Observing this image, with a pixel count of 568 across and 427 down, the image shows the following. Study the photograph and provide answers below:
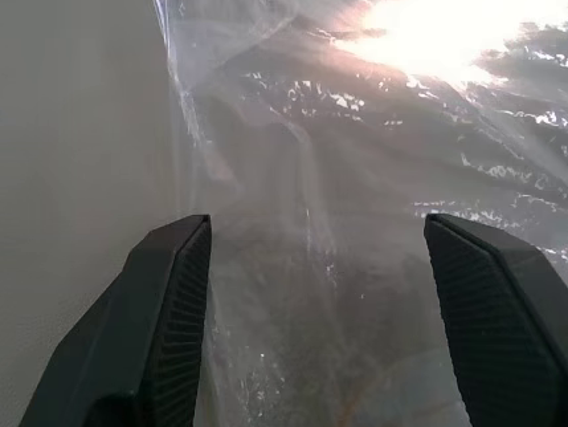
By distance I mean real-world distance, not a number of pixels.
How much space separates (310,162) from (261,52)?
1.34 inches

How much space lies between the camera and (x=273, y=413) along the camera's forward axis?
0.100 meters

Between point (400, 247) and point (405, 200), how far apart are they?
0.013 m

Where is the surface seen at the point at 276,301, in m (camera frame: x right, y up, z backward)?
(-0.002, -0.018, -0.109)

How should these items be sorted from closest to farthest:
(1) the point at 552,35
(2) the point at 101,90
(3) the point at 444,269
(3) the point at 444,269 < (2) the point at 101,90 < (1) the point at 552,35

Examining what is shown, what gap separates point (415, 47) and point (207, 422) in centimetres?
11.2

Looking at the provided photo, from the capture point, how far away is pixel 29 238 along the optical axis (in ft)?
0.353

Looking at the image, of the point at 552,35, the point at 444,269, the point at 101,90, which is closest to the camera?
the point at 444,269

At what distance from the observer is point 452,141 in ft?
0.442

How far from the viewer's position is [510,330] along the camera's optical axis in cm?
7.0

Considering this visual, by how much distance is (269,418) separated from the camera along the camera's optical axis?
0.099 metres

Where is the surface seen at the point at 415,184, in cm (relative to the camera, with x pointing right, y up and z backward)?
(3.1, 0.7, -12.8)

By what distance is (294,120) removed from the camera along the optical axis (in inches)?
5.01

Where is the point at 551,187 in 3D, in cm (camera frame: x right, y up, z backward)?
(6.7, 0.6, -13.4)

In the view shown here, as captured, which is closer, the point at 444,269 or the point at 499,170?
the point at 444,269

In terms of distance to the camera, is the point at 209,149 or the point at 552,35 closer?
the point at 209,149

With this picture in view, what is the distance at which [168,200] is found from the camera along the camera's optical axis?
112 millimetres

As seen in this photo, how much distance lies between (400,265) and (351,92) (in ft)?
0.152

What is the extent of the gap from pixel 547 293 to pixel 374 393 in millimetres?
46

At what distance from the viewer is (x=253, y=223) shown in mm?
114

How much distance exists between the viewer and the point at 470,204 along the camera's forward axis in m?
0.129

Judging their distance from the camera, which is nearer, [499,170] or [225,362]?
[225,362]

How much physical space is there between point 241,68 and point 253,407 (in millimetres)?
79
